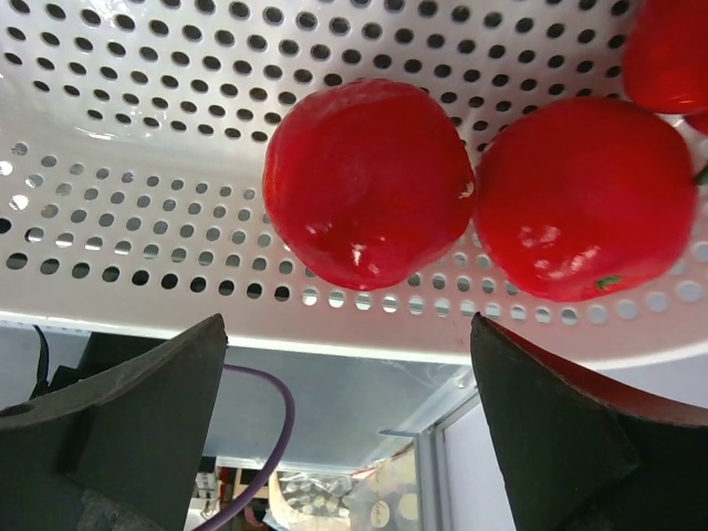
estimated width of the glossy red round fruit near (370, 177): 68 mm
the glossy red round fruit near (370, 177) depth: 133 mm
